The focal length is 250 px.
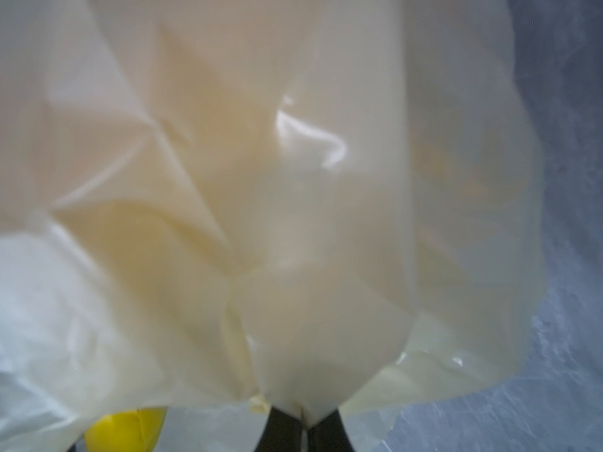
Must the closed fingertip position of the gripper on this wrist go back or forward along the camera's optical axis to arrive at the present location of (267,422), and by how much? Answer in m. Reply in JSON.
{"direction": "back", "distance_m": 0.031}

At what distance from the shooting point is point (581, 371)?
123mm

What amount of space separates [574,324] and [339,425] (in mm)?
134

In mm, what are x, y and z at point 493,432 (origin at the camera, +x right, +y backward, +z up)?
(108, -141, -108)

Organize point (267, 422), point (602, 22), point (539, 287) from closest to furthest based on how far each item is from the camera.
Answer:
point (267, 422)
point (602, 22)
point (539, 287)

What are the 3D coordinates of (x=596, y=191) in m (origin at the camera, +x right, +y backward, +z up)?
(0.126, -0.104, 0.014)

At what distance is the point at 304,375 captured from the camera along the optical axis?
8.1 centimetres

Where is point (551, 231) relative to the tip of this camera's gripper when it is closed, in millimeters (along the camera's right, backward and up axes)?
(110, -15, 46)

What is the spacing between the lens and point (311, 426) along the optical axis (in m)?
0.07

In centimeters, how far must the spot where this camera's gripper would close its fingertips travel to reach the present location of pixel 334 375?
1.3

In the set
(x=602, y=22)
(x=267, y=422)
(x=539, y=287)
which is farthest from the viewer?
(x=539, y=287)

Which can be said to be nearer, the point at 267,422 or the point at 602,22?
the point at 267,422

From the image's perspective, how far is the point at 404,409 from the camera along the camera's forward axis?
0.488 feet

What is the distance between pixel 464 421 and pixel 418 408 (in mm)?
26

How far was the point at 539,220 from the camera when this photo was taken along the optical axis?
111 millimetres

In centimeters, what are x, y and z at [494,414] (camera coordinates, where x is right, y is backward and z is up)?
(10.7, -13.8, -9.7)

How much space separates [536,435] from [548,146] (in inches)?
5.65

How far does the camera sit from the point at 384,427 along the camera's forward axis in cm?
15.5

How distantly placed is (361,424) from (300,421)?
117mm

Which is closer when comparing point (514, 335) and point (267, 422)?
point (267, 422)

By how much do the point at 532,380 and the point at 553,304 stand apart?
41 millimetres

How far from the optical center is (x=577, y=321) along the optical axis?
11.8 centimetres

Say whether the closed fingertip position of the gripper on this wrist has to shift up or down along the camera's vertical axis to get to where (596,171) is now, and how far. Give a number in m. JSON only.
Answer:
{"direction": "up", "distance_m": 0.070}

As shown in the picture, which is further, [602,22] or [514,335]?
[514,335]

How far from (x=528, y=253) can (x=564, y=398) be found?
7.8 cm

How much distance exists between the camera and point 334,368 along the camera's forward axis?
8.8 cm

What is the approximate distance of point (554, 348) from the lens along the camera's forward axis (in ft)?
0.40
